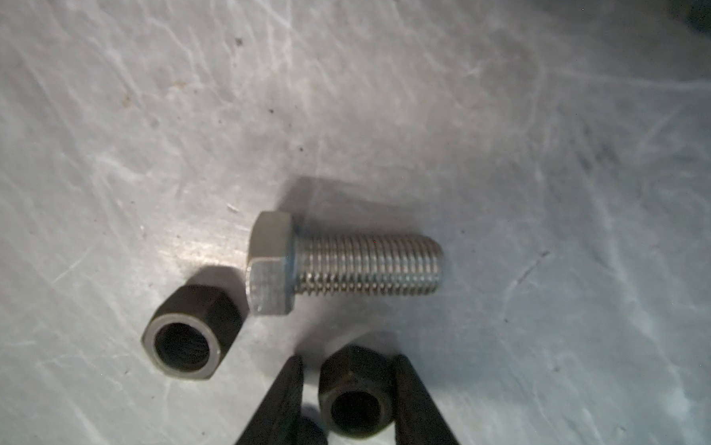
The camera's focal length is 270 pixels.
Judging by eye, the surface at (635, 91) is 7.2 centimeters from the camera.
distance from the surface at (512, 58) to the surface at (635, 91) is roughly 3.4 centimeters
The estimated depth of the surface at (512, 58) from the camera is 6.9 centimeters.
In camera coordinates, the surface at (608, 2) has a depth of 6.6 centimeters.
The distance from the surface at (68, 69) to the surface at (99, 64) is 0.9 centimeters.
The estimated distance from the surface at (352, 12) to the surface at (608, 2) is 6.2 centimeters.
